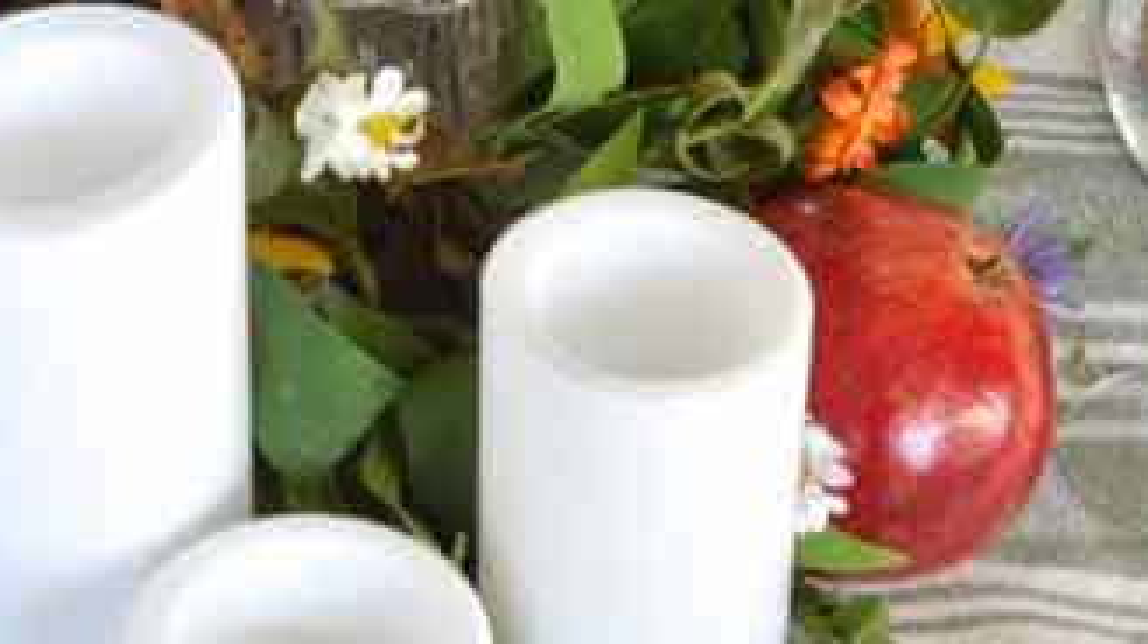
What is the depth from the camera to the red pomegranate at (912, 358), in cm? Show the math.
Edges: (852, 185), (941, 575)
Physical size parallel to the image plane ≈ 8.4 cm
Apparent size = sqrt((941 - 852)^2 + (575 - 185)^2) = 400 px
Focal length ≈ 3860 px
Distance from the camera = focal length * physical size / apparent size = 3860 * 8.4 / 400 = 81.1 cm
